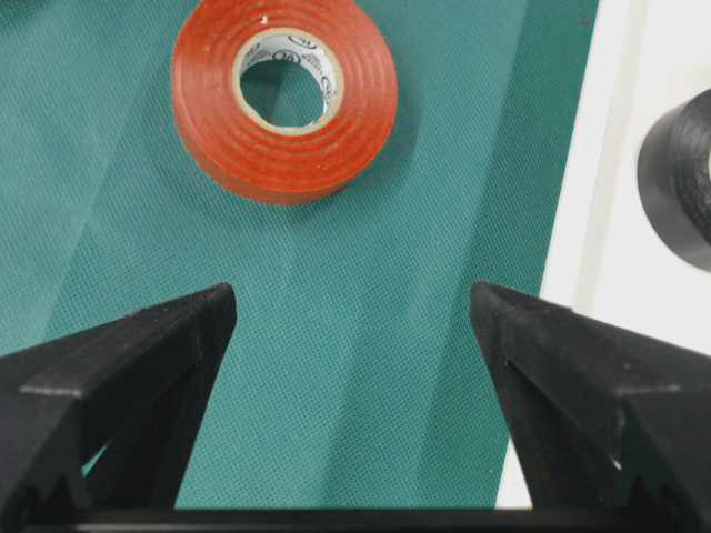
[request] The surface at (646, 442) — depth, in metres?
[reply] 0.082 metres.
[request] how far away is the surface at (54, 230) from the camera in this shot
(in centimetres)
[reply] 22.5 centimetres.
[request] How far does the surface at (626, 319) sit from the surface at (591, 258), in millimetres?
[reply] 26 millimetres.
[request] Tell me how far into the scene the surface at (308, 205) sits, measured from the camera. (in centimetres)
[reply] 24.6 centimetres.
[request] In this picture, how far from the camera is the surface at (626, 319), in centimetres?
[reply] 26.9 centimetres.
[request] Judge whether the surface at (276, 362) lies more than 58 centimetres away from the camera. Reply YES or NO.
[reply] NO.
